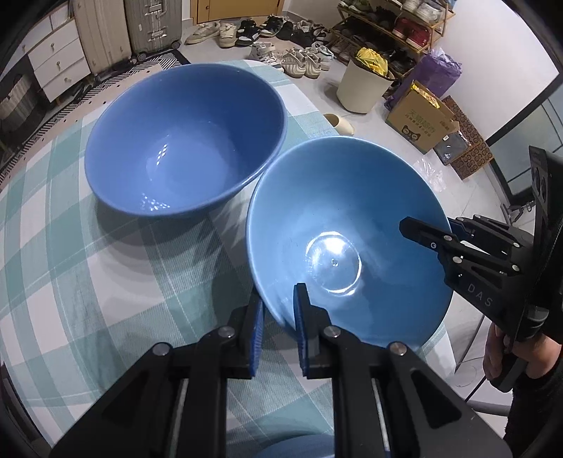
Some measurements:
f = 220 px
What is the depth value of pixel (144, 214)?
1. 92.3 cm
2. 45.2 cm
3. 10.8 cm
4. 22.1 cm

3

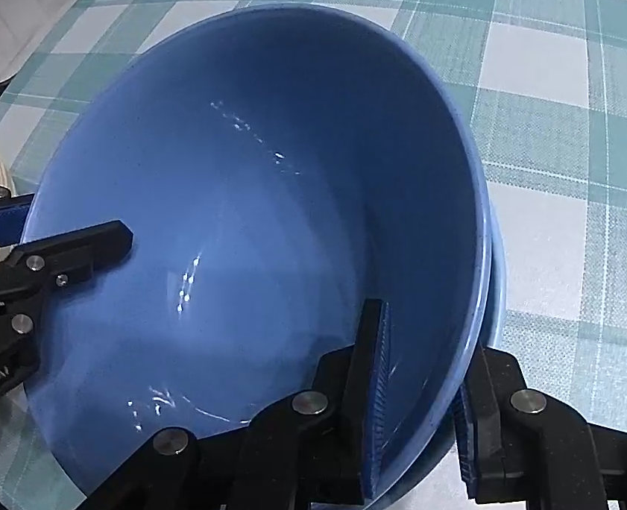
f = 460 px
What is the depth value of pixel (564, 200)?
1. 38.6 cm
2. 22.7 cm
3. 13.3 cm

2

